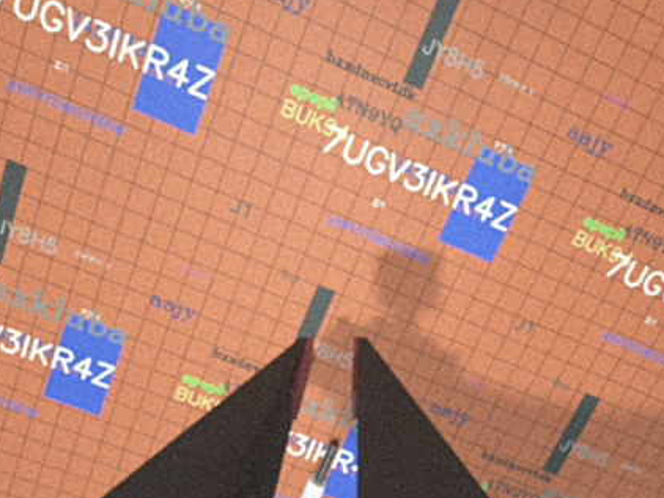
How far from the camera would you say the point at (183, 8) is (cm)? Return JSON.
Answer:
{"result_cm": 21.7}
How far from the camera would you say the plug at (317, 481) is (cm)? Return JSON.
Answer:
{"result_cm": 24.7}
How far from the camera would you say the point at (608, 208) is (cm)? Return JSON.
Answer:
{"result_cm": 21.4}
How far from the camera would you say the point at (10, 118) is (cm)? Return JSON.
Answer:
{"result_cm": 23.4}
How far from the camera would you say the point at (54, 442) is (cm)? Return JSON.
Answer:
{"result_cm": 26.5}
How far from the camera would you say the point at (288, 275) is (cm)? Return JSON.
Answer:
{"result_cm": 23.6}
